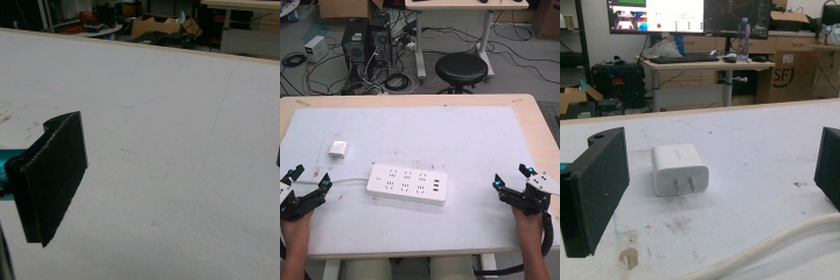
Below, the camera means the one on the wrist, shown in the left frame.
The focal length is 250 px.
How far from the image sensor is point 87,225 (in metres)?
0.151

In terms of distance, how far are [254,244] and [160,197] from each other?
62 mm

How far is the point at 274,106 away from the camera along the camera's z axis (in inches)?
10.26

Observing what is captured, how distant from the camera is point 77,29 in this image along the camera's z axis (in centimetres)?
231.5

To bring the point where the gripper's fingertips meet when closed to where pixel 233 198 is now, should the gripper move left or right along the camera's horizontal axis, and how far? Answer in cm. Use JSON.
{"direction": "right", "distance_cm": 4.3}

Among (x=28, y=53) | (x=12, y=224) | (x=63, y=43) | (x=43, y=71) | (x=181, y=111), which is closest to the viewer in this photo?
(x=12, y=224)

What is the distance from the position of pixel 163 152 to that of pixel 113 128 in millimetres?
57

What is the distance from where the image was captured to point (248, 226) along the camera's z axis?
14.4 cm

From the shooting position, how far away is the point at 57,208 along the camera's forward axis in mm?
84

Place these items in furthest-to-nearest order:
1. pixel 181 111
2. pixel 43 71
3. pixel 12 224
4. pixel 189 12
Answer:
pixel 189 12, pixel 43 71, pixel 181 111, pixel 12 224

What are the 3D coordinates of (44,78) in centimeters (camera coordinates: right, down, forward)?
(-12.0, -7.8, 33.5)

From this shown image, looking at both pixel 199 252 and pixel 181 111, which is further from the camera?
pixel 181 111

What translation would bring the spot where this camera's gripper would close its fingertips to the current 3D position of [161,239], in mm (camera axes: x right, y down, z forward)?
(-6, 50, 30)

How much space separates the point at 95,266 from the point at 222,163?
4.48 inches

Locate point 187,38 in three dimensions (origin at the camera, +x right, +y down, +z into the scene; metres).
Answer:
(0.344, -0.729, 1.804)

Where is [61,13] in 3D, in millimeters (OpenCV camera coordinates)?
(-693, -1127, 2311)

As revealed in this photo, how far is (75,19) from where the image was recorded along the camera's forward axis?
7.854 ft

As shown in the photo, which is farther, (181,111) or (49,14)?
(49,14)

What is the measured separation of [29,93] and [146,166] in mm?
183

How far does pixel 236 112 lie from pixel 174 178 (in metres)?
0.118

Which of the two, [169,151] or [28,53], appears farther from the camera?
[28,53]

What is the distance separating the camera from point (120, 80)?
1.074 feet

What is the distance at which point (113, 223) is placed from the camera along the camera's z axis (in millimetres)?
152

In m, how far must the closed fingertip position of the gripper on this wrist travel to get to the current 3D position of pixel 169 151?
0.095

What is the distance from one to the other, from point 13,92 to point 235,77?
0.274 metres

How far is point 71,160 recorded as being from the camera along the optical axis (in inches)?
3.79

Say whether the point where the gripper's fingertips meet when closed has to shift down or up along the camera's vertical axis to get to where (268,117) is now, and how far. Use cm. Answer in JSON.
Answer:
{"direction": "up", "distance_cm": 2.9}
